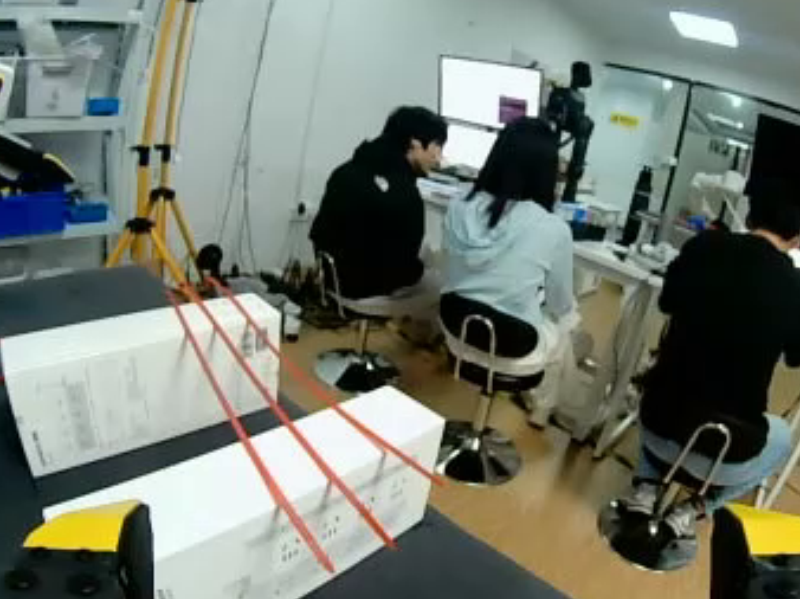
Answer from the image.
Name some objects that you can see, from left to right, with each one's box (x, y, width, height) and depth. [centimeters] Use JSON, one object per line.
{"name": "white box", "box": [0, 296, 279, 182], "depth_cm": 33.4}
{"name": "black stool", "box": [315, 251, 85, 142], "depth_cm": 211.9}
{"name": "computer monitor", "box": [438, 54, 104, 74], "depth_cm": 244.8}
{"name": "black stool", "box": [438, 294, 106, 191], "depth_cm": 140.3}
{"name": "black stool", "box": [596, 421, 135, 152], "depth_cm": 140.7}

